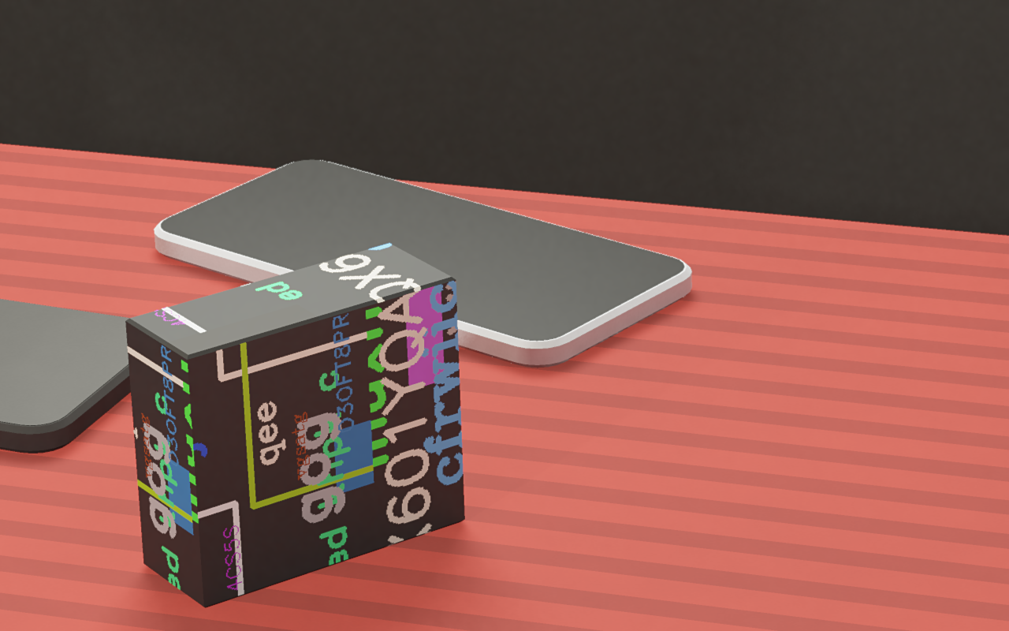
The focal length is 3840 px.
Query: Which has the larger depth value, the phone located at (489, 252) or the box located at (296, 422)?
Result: The phone.
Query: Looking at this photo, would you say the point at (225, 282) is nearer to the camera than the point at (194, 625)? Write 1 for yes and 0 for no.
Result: 0
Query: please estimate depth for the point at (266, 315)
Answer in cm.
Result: 94.2 centimetres.
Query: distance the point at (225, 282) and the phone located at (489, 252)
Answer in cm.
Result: 7.9 centimetres.
